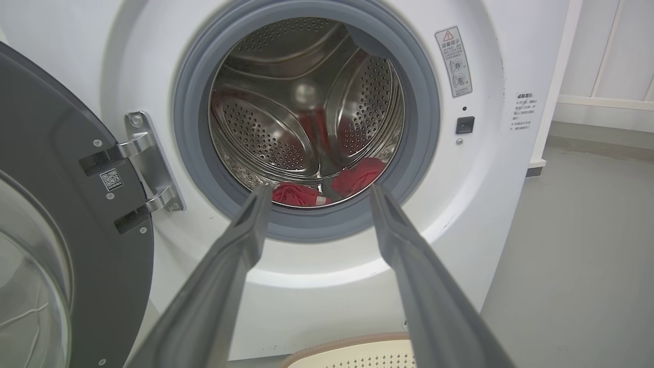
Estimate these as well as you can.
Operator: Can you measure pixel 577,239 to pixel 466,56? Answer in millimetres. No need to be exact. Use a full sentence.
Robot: A string stretched from pixel 577,239 to pixel 466,56 would measure 832 mm.
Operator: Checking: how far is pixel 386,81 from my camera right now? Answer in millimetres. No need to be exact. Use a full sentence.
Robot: The estimated depth of pixel 386,81 from the camera is 707 mm.
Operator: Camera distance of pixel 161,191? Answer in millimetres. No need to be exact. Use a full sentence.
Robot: In camera coordinates, pixel 161,191 has a depth of 336 mm.
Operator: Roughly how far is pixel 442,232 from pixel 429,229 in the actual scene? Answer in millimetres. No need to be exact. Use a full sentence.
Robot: distance from pixel 442,232 to pixel 429,229 is roughly 20 mm
